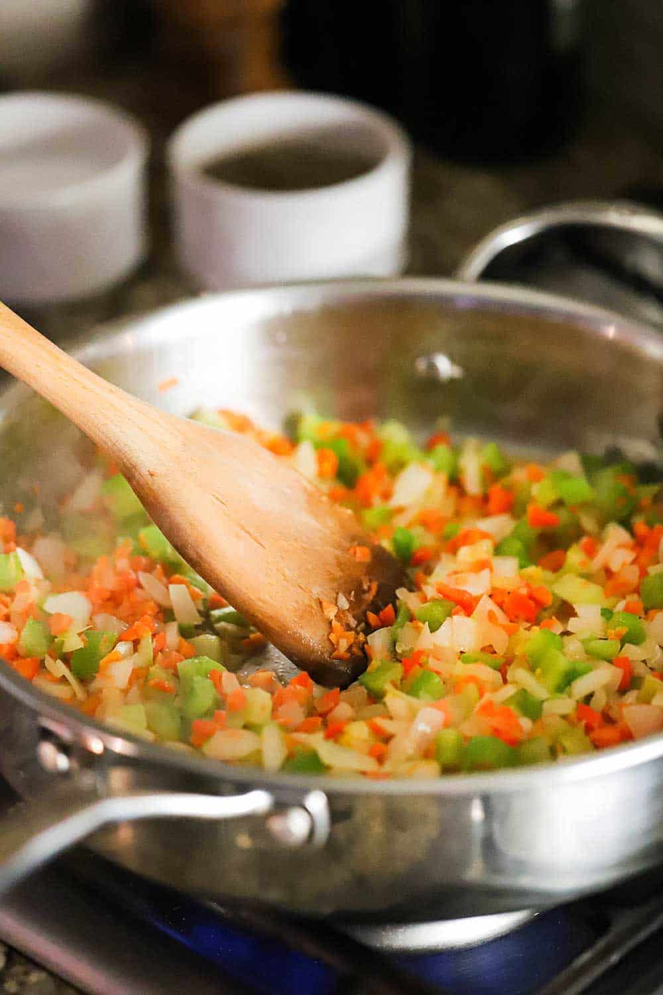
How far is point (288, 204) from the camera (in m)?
0.928
